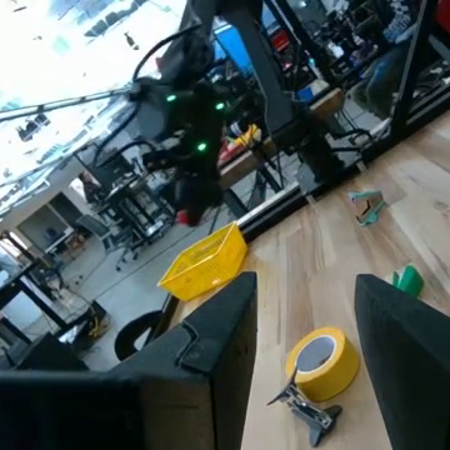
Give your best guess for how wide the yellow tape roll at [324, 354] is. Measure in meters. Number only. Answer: 0.056
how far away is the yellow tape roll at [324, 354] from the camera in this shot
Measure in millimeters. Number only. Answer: 349
